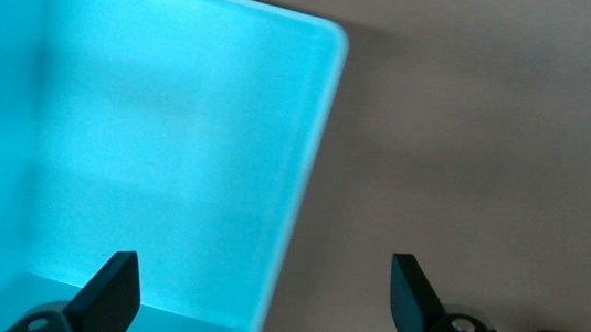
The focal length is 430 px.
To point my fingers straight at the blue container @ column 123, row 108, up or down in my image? up
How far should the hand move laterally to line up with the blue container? left by 5.1 inches
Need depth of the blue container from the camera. 14.0 inches
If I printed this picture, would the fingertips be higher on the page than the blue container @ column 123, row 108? no
